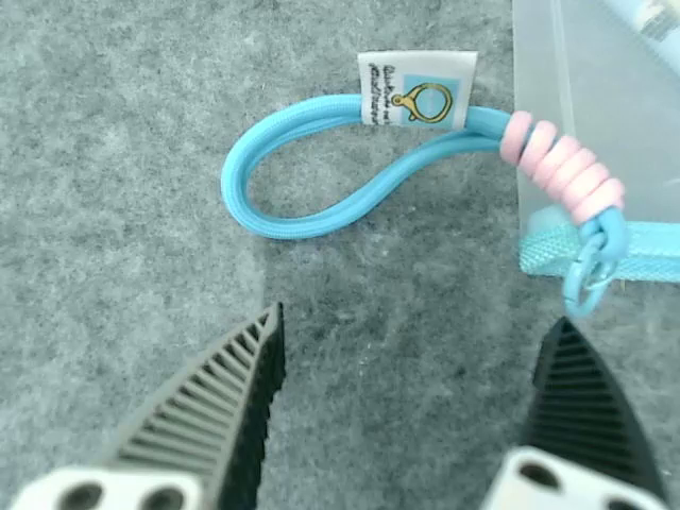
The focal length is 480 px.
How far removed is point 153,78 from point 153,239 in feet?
0.162

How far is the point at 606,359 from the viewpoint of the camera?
0.440 ft

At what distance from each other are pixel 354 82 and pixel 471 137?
4.1 centimetres

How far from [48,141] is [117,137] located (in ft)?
0.066

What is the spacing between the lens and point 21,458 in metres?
0.129

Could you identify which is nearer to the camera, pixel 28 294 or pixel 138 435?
pixel 138 435

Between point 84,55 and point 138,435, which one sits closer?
point 138,435

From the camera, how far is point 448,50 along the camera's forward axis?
0.149 meters

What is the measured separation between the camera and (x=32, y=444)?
13.0cm

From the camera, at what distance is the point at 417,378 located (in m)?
0.134

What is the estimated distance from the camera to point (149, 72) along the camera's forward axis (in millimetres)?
146

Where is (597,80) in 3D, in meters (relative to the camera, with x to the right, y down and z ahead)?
(0.080, -0.052, 0.146)

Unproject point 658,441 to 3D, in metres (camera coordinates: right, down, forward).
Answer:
(0.090, 0.052, 0.132)

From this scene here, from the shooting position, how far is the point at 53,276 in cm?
13.6

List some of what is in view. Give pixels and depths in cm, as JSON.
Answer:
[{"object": "pouch", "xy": [606, 107], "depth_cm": 14.5}]

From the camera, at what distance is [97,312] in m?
0.135
